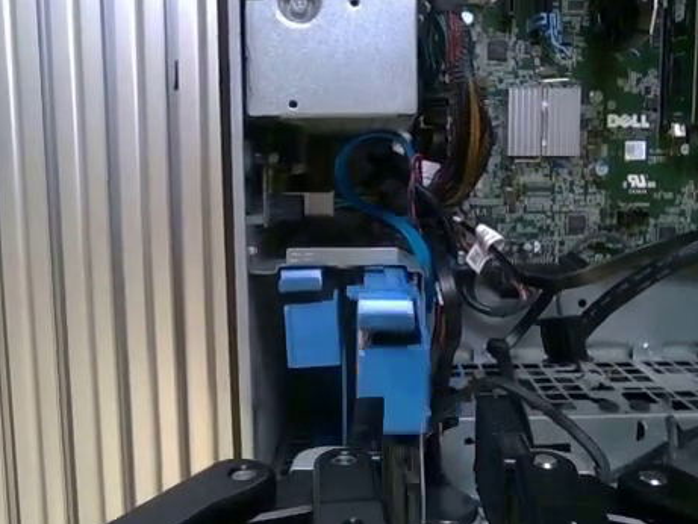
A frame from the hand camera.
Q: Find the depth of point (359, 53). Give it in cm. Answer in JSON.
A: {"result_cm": 21.4}
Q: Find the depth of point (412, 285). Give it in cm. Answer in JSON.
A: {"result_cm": 22.9}
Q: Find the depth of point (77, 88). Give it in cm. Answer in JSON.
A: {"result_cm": 38.4}
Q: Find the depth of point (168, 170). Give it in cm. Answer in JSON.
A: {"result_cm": 39.2}
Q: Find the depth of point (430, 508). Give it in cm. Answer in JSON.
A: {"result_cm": 27.7}
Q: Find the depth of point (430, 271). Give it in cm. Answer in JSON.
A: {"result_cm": 27.4}
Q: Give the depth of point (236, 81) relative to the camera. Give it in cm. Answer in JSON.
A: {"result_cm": 21.3}
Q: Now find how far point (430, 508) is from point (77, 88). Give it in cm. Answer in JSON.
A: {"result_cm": 32.5}
